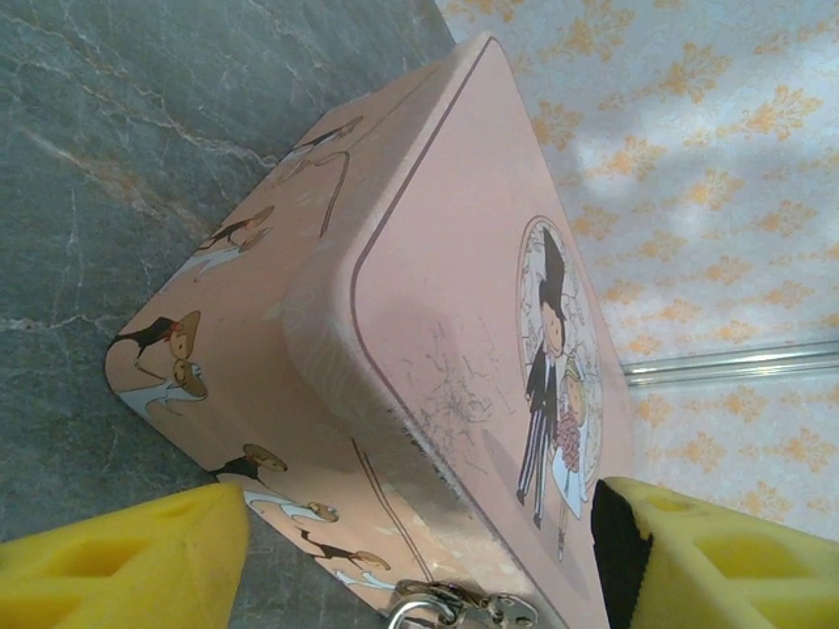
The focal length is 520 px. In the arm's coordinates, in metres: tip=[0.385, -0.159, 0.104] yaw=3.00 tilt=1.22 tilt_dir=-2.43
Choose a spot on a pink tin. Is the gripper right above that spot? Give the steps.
Pink tin: pixel (459, 302)
Where the gripper would land: (124, 504)
Gap right in the image ~ 0.031 m
Gap up in the image ~ 0.051 m
Image right, in the arm's axes = (cos(yaw), sin(yaw)) = (cos(3.00), sin(3.00)) = (-0.990, 0.141)
Image up, in the arm's axes = (-sin(yaw), cos(yaw)) = (-0.141, -0.990)
Move = gap right * image right + gap up * image up = 0.031 * (-0.990, 0.141) + 0.051 * (-0.141, -0.990) = (-0.038, -0.046) m
Goal = tip + move = (0.385, -0.159) + (-0.038, -0.046) = (0.347, -0.205) m
Length of the move = sqrt((-0.038)**2 + (-0.046)**2) = 0.060 m
Lined up (within 0.02 m)? 0.060 >= 0.02, so no
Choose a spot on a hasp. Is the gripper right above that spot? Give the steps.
Hasp: pixel (462, 607)
Where the gripper would land: (124, 504)
Gap right in the image ~ 0.080 m
Gap up in the image ~ -0.031 m
Image right, in the arm's axes = (cos(yaw), sin(yaw)) = (cos(3.00), sin(3.00)) = (-0.990, 0.141)
Image up, in the arm's axes = (-sin(yaw), cos(yaw)) = (-0.141, -0.990)
Move = gap right * image right + gap up * image up = 0.080 * (-0.990, 0.141) + (-0.031) * (-0.141, -0.990) = (-0.075, 0.042) m
Goal = tip + move = (0.385, -0.159) + (-0.075, 0.042) = (0.310, -0.117) m
Length of the move = sqrt((-0.075)**2 + 0.042**2) = 0.086 m
Lined up (within 0.02 m)? 0.086 >= 0.02, so no
